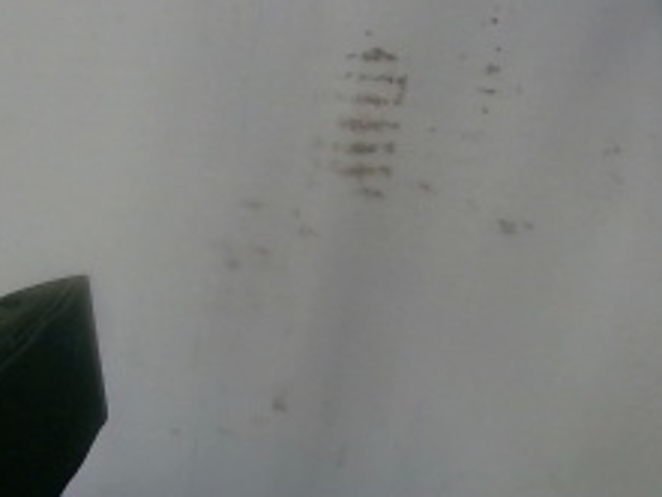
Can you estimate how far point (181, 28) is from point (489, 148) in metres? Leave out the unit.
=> 0.165
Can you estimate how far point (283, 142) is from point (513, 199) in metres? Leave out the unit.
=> 0.115
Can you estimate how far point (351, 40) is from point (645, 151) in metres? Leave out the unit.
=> 0.148
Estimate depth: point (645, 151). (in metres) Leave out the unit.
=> 0.303
